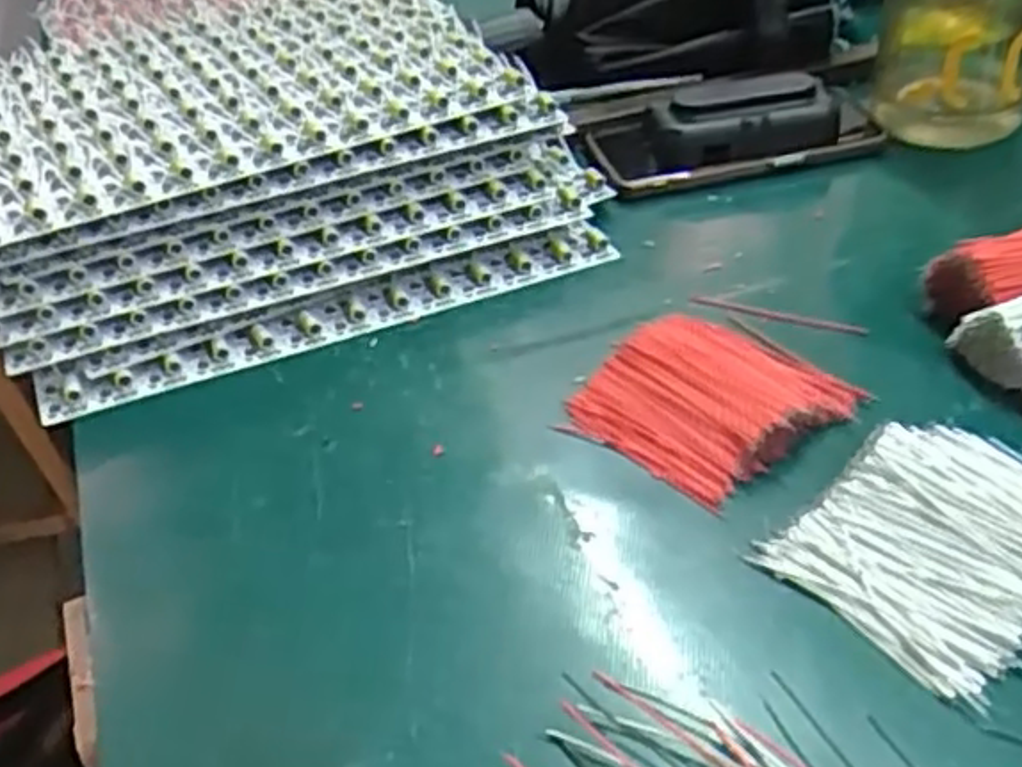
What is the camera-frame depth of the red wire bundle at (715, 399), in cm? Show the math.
Edge pixels: (565, 410), (865, 393)
Real size across the line of sight ≈ 12.7 cm
Size in pixels = √((865 - 565)² + (410 - 393)²) = 300 px
Focal length ≈ 1050 px
Distance from the camera = focal length · real size / size in pixels = 1050 · 12.7 / 300 = 44.5 cm
